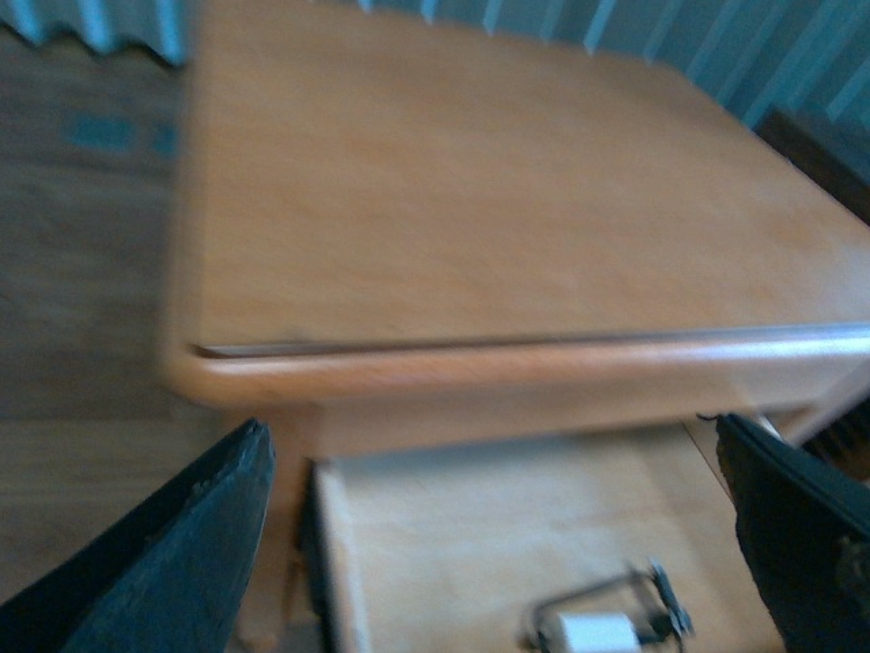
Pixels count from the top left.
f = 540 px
Query: Which way and how far, horizontally and vertically, to line the fingers up with the drawer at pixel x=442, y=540?
Result: left 0.5 cm / down 24.0 cm
Query: How much reach is still needed along the approach axis to get level with the drawer?
Result: 17.1 cm
